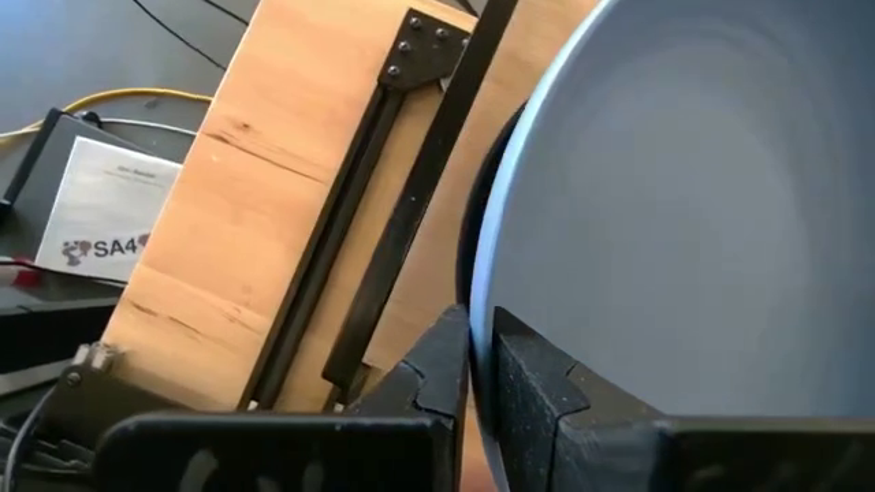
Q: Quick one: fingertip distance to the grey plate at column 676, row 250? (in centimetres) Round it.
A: 8
